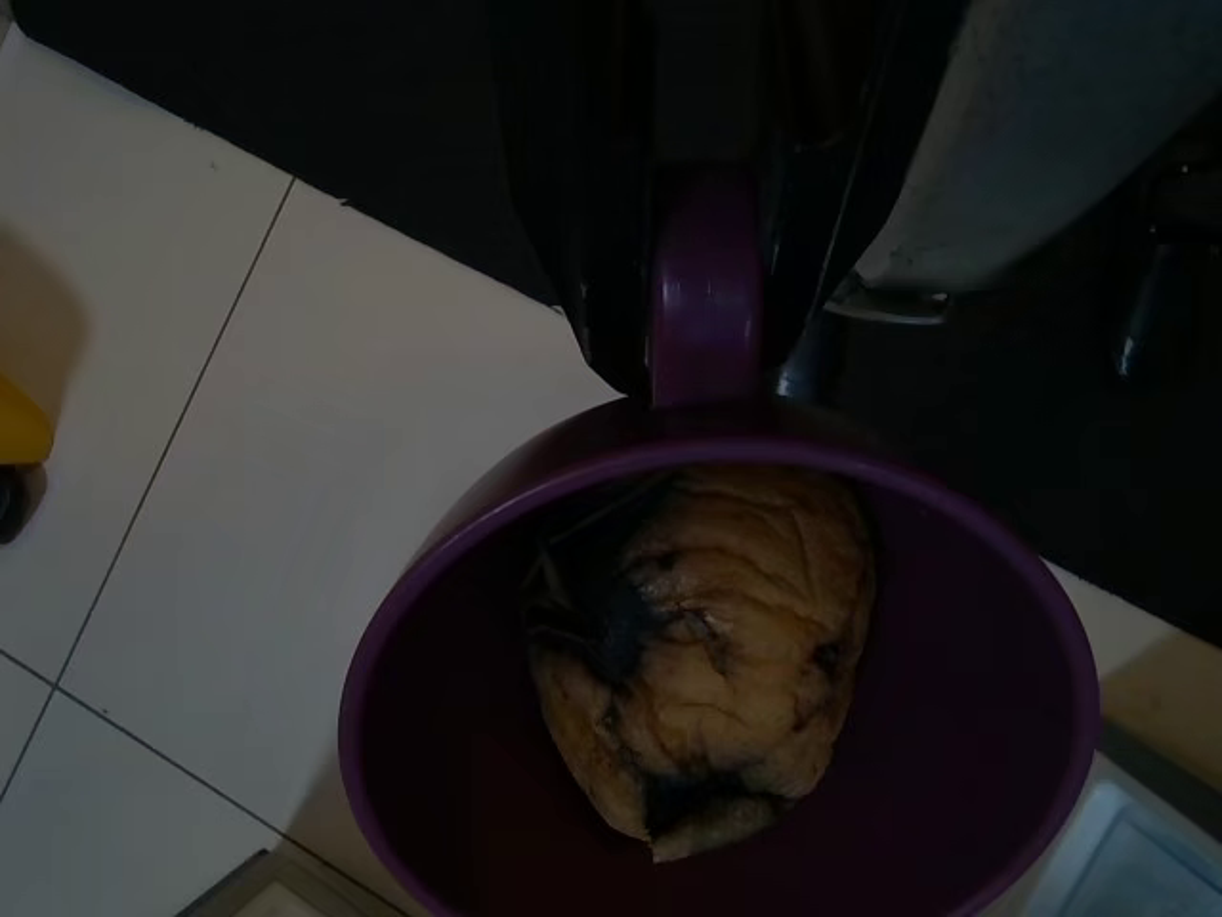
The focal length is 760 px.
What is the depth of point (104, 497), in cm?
75.6
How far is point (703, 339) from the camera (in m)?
0.080
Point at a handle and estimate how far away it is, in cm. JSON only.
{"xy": [707, 285], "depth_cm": 7.8}
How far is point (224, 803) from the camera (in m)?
0.744
